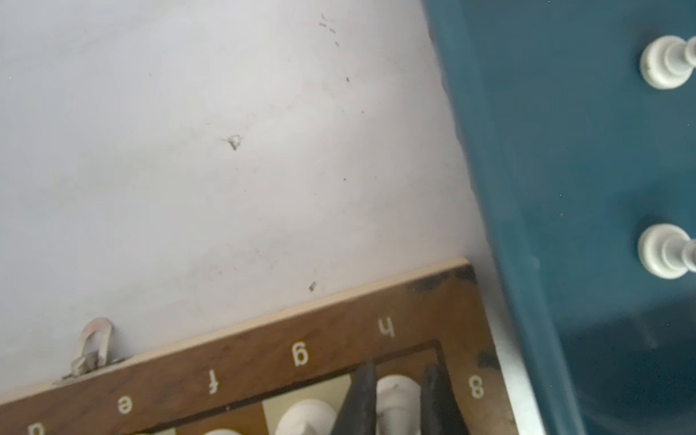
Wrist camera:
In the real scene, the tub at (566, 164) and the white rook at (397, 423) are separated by 0.088 meters, point to point.
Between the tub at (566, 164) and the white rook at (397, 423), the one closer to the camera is the white rook.
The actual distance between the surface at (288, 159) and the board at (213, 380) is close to 0.065 meters.
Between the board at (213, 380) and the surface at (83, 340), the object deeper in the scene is the surface at (83, 340).
